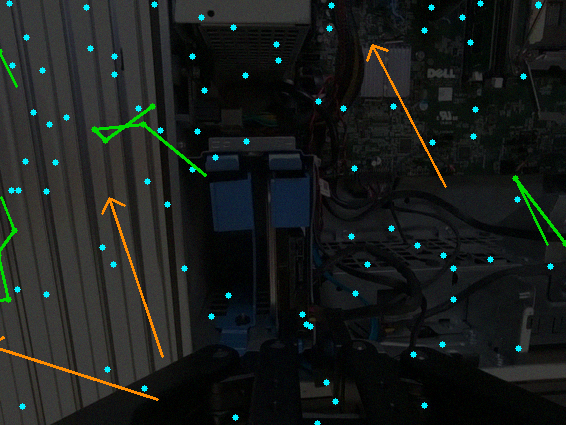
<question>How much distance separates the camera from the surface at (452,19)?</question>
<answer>0.303 m</answer>
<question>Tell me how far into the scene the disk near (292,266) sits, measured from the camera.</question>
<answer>0.195 m</answer>
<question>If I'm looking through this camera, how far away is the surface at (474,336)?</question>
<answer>0.247 m</answer>
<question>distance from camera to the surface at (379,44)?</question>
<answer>0.300 m</answer>
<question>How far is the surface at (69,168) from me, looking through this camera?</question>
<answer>0.320 m</answer>
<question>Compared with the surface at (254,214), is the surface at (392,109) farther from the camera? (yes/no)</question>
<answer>yes</answer>
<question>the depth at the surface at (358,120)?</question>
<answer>0.311 m</answer>
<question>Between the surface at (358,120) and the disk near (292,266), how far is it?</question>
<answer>0.174 m</answer>
